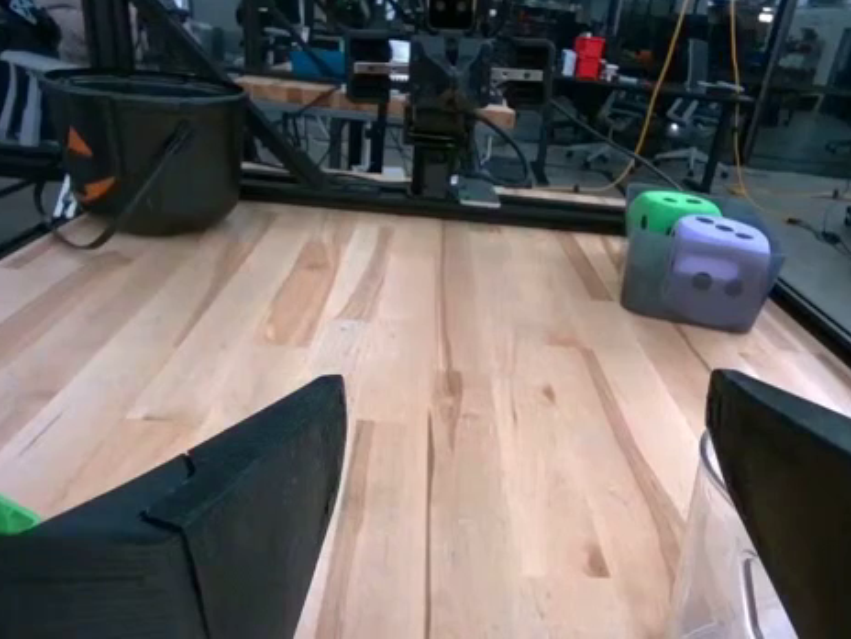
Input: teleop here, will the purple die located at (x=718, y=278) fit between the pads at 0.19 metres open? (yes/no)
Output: Yes.
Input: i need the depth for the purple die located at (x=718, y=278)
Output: 0.527 metres.
